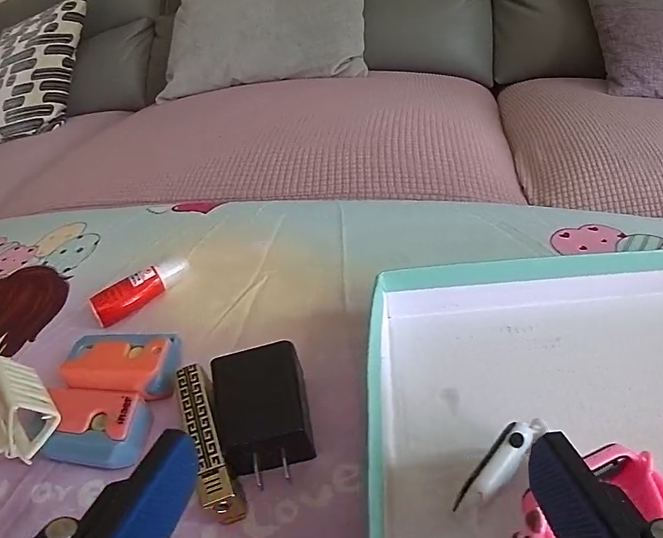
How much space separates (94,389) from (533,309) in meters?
0.248

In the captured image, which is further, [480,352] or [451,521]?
[480,352]

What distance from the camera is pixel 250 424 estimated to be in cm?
18.4

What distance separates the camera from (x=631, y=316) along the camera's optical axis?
0.728 ft

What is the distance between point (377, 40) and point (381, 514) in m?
0.850

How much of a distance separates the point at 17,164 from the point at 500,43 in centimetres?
100.1

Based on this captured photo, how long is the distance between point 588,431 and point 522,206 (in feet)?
0.703

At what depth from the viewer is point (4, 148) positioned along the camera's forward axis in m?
0.904

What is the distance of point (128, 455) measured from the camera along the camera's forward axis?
19.7 cm

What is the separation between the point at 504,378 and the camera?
20.7cm

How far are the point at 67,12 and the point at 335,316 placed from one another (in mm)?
1146

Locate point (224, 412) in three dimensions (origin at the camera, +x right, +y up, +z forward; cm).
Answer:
(-4.7, -6.1, 19.0)

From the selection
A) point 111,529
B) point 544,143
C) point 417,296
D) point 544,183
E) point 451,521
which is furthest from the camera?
point 544,143

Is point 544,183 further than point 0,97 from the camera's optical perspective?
No

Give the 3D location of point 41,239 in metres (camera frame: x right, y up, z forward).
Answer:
(-0.299, 0.036, 0.409)

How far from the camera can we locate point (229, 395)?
19.7 centimetres

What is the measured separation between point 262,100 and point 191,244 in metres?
0.405

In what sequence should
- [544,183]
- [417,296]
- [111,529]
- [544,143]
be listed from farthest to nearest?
[544,143]
[544,183]
[417,296]
[111,529]

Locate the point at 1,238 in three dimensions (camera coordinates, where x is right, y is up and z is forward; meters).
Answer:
(-0.380, 0.043, 0.434)

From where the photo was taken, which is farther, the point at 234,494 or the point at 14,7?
the point at 14,7

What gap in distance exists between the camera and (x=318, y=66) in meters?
0.752

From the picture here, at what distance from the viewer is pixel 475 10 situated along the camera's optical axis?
79.7cm

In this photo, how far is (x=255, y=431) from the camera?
0.181m
